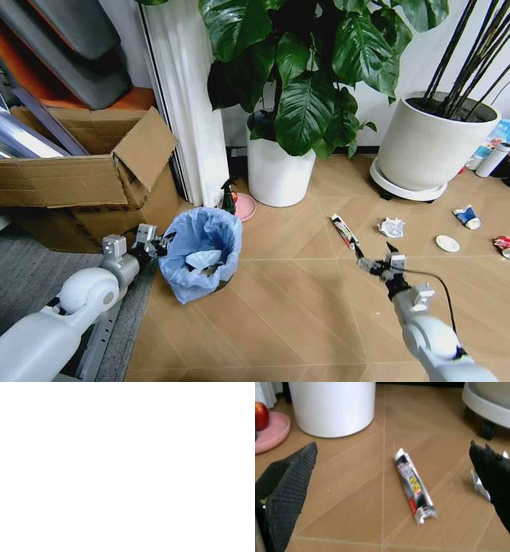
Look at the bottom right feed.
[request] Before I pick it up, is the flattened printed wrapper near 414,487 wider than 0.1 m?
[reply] No.
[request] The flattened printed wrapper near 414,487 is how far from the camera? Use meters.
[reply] The flattened printed wrapper near 414,487 sits about 0.468 m away.
